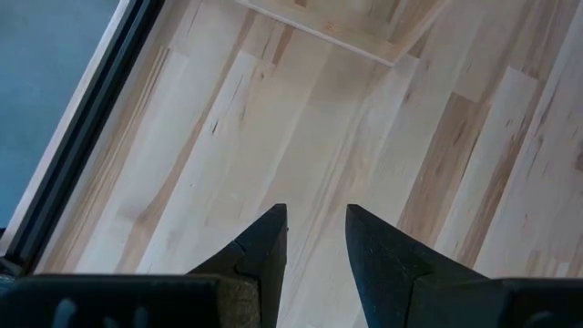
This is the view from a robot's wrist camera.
- What's the camera's distance to the spot at pixel <259, 122> (m)? Leave out the unit.
= 0.307
- How far from the camera would you say the spot at pixel <267, 217> is (m)? Leave out the unit.
= 0.090
- i need the depth for the spot at pixel <104, 169>
Report lengths in m. Leave out the unit.
= 0.304
- How distant is the spot at pixel <259, 122> from the spot at pixel <44, 75> (m)? Leave out the unit.
= 1.388
- how far away is the spot at pixel <44, 75> from the camera in this shot
Report lengths in m. Leave out the unit.
= 1.211
